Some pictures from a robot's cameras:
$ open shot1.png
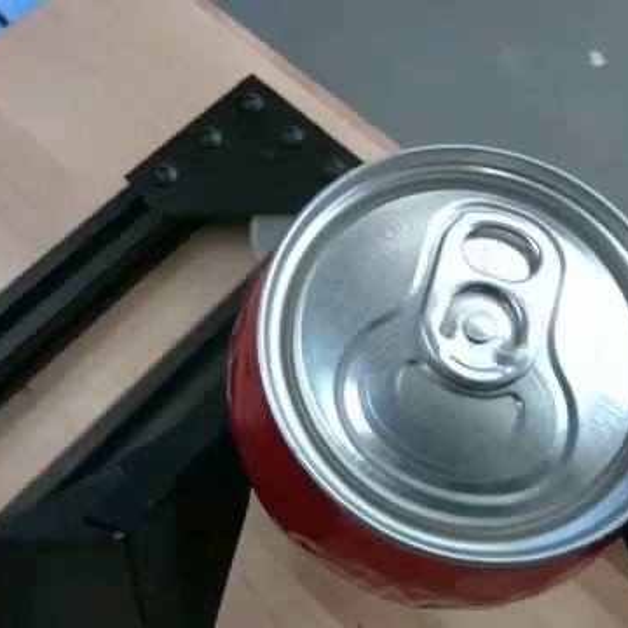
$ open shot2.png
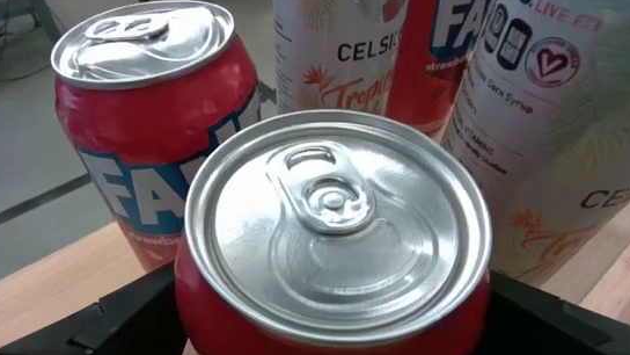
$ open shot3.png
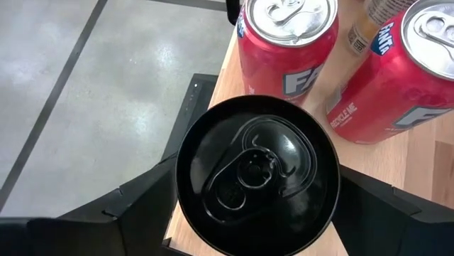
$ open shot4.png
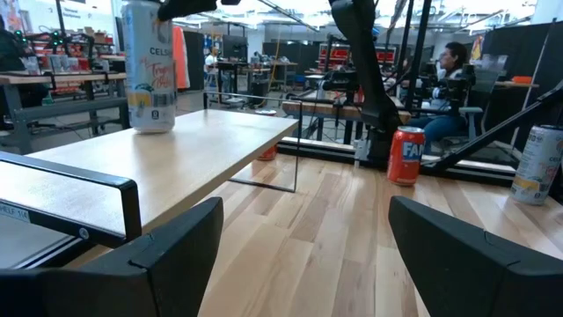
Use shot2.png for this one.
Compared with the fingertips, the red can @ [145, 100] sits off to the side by 4.8 centimetres to the left.
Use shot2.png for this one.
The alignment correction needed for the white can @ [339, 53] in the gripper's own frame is 1.1 centimetres to the right and 6.2 centimetres up.
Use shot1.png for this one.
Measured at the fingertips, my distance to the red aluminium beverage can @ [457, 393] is 4.3 centimetres.
